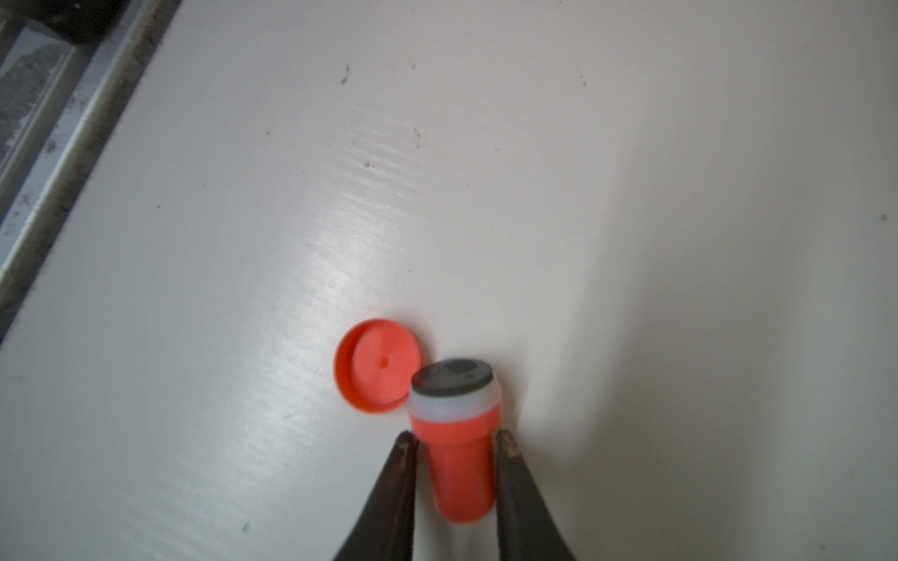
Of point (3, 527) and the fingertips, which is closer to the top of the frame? The fingertips.
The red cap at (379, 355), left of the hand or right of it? Left.
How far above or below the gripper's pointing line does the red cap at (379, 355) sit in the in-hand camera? 2.3cm up.
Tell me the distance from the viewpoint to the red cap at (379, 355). 9.8cm.
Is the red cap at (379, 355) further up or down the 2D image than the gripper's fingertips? Up.
